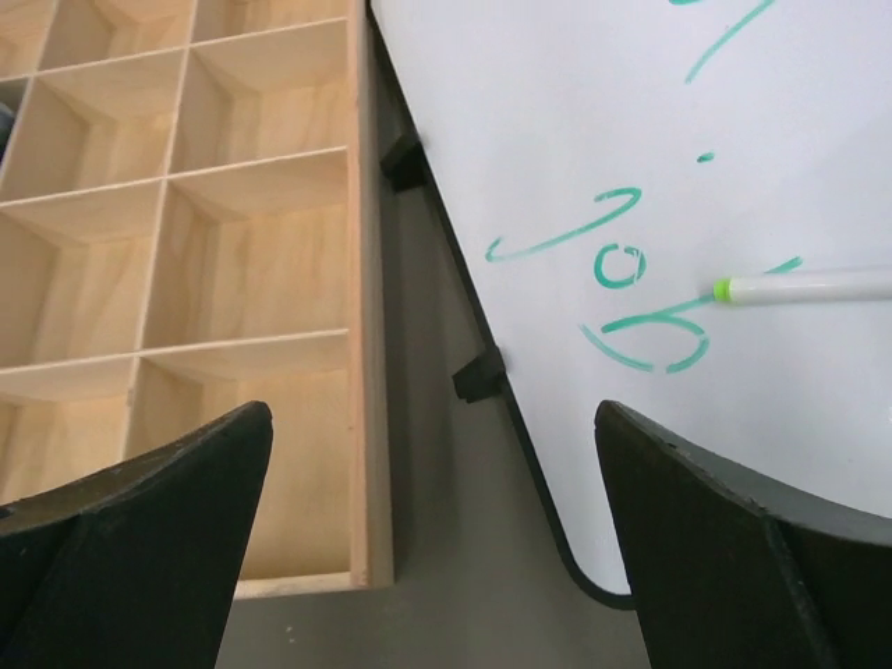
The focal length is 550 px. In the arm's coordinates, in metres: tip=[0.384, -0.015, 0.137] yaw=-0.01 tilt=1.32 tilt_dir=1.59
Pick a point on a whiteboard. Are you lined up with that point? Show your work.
Whiteboard: pixel (633, 152)
Going straight down, the gripper lands at: (472, 494)
Error right in the image ~ 0.079 m
Error up in the image ~ 0.124 m
Image right, in the arm's axes = (cos(yaw), sin(yaw)) = (cos(-0.01), sin(-0.01)) = (1.000, -0.010)
Image up, in the arm's axes = (-sin(yaw), cos(yaw)) = (0.010, 1.000)
Move = error right * image right + error up * image up = 0.079 * (1.000, -0.010) + 0.124 * (0.010, 1.000) = (0.080, 0.123) m
New position = tip + move = (0.384, -0.015) + (0.080, 0.123) = (0.464, 0.108) m
Length of the move = sqrt(0.080**2 + 0.123**2) = 0.147 m
Lined up (within 0.02 m)? 0.147 >= 0.02, so no
